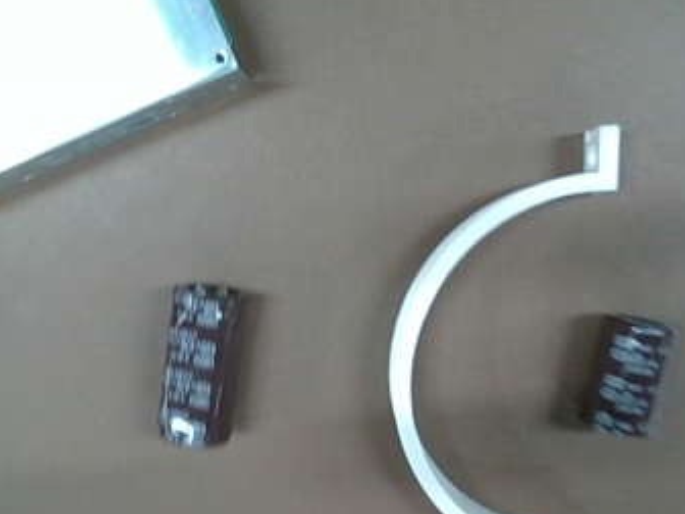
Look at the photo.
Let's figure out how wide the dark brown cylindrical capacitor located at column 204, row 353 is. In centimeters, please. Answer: Looks like 2.7 centimeters.
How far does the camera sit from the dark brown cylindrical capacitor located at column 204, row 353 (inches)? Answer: Approximately 12.1 inches.
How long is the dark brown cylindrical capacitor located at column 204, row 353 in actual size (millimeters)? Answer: Roughly 63 millimeters at its longest.
